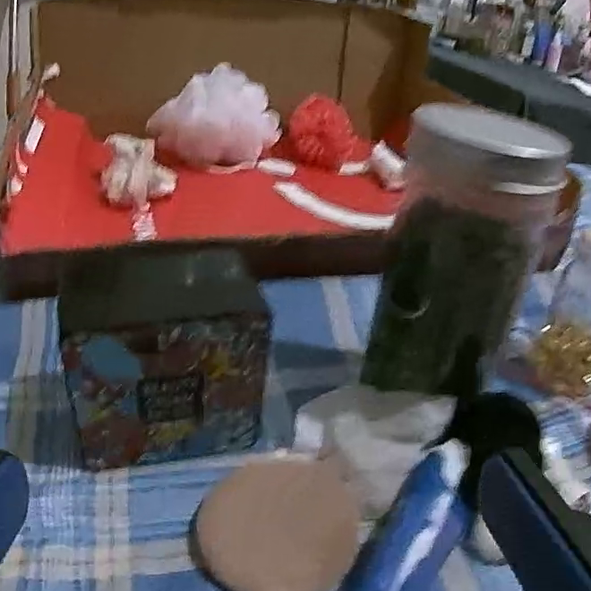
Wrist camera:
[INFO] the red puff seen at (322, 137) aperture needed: 5.8 cm
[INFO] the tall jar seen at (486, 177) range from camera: 15.3 cm
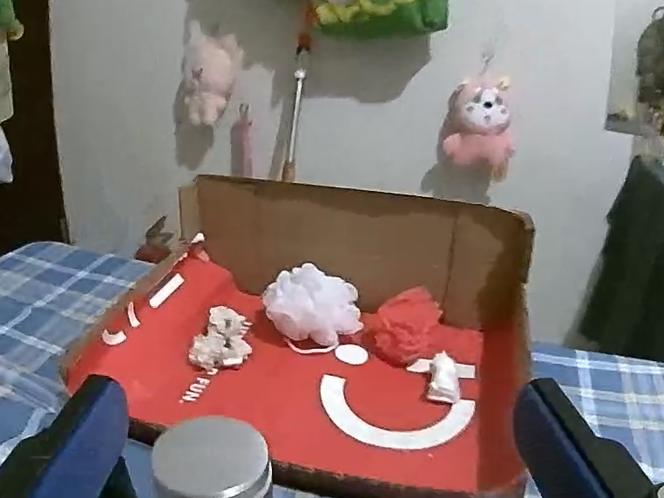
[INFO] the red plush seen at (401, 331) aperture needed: 7.2 cm
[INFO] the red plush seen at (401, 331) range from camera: 48.6 cm
